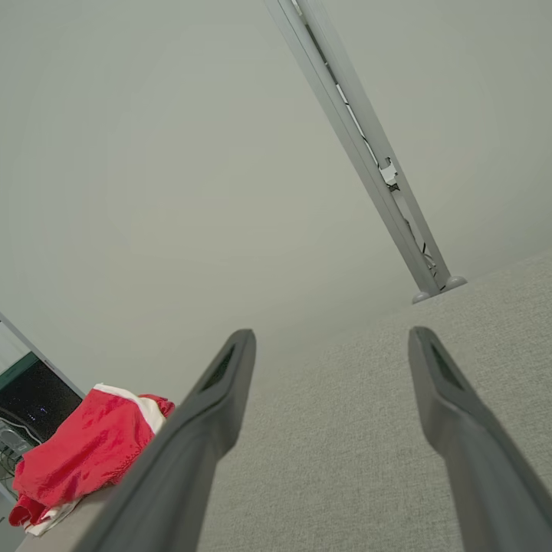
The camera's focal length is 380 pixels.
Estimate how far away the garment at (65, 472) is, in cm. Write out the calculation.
Real span ≈ 23.5 cm
Opposite edges: (12, 525), (147, 394)
Span in the image = sqrt((147 - 12)^2 + (525 - 394)^2) = 188 px
Depth = focal length * real span / span in the image = 380 * 23.5 / 188 = 47.5 cm
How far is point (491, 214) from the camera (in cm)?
66.6
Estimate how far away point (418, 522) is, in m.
0.219
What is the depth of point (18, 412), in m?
1.505
